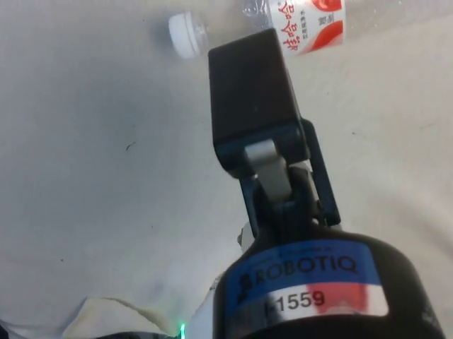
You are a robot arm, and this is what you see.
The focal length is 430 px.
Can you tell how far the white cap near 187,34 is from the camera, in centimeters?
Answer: Roughly 31.2 centimeters
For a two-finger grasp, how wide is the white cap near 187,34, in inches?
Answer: Roughly 0.7 inches
